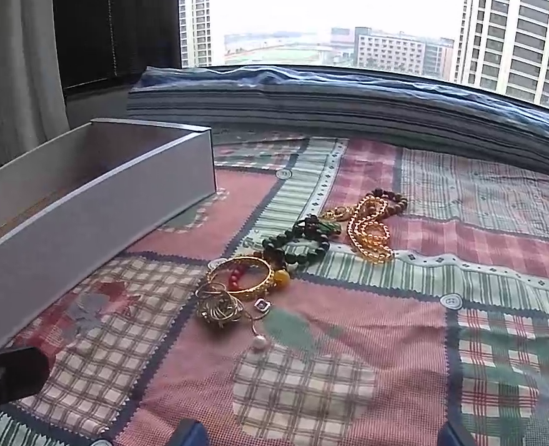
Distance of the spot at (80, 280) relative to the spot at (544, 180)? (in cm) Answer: roughly 76.6 centimetres
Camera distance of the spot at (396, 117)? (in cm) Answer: roughly 70.3 centimetres
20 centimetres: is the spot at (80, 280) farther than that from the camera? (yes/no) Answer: yes
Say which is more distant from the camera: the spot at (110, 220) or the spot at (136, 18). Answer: the spot at (136, 18)
